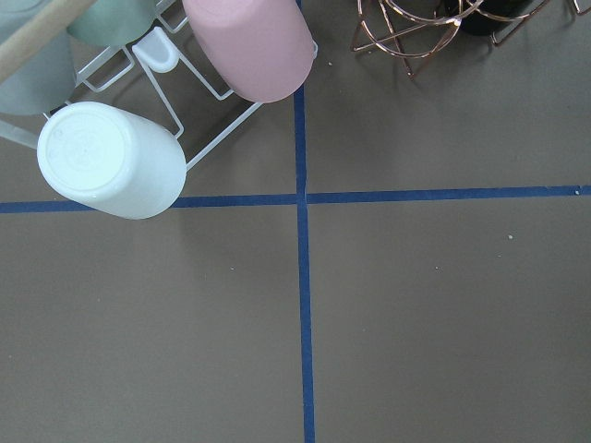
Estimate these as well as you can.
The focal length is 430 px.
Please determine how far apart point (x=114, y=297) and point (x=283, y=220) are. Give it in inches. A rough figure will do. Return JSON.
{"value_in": 7}
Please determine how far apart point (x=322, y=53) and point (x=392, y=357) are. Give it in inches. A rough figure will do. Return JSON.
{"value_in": 11}
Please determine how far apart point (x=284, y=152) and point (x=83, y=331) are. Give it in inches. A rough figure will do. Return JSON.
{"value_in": 10}
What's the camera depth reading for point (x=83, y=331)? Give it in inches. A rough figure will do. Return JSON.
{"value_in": 15}
